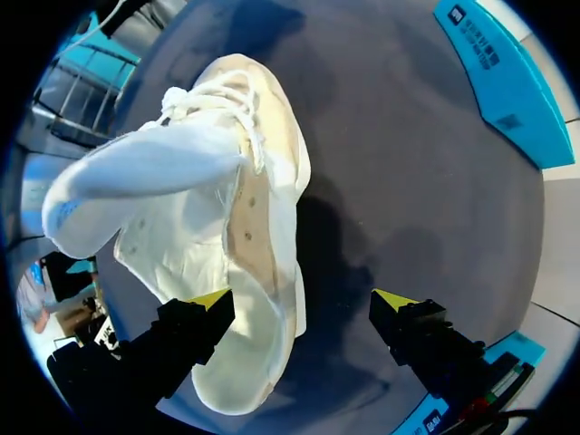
(1) Quick one: depth of the surface at column 323, row 145 in cm? A rough figure will do.
Solution: Close to 17 cm.
(2) Tell me how far into the scene the surface at column 333, row 351 sits, measured from the camera. Measure in cm. A rough figure will do.
Solution: I'd say 18 cm.
(3) How far away from the viewer does the surface at column 302, row 355 sit in cm? A rough figure will do.
Solution: 18 cm from the camera.
(4) Along the viewing direction, how far away is the surface at column 320, row 256 in cm? A rough figure will do.
Solution: Close to 18 cm.
(5) The surface at column 333, row 351 and the surface at column 337, row 308: distance in cm? A rough figure will do.
Solution: I'd say 6 cm.
